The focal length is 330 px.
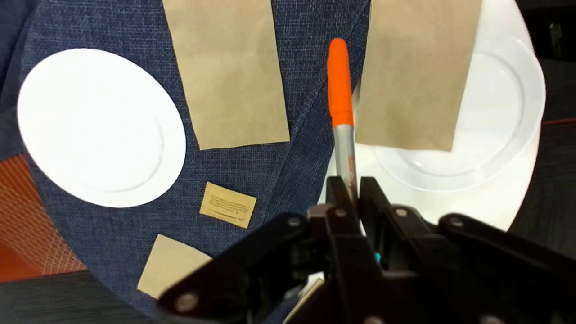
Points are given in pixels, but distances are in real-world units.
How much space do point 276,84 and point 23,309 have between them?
1800mm

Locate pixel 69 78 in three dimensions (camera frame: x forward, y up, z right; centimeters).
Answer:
(35.7, 9.1, -23.9)

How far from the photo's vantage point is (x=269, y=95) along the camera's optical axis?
1.166 feet

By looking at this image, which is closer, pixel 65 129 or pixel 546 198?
pixel 65 129

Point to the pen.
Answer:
(339, 83)

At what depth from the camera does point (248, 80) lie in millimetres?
350

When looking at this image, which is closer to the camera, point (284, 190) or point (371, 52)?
point (371, 52)

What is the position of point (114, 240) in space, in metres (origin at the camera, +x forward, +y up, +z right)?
(0.436, -0.103, -0.232)

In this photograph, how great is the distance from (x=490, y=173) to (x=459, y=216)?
0.314 m

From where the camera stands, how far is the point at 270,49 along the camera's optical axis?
339 mm

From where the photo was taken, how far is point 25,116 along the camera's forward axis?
374mm

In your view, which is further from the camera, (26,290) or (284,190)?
(26,290)

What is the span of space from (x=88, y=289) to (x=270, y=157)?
1.452 m

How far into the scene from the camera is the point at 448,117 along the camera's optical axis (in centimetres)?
35.2

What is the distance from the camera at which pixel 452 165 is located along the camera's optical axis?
38.3 centimetres

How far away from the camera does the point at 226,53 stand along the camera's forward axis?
1.119ft

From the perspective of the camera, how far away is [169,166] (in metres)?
0.391

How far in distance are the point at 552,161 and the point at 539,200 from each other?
149 mm
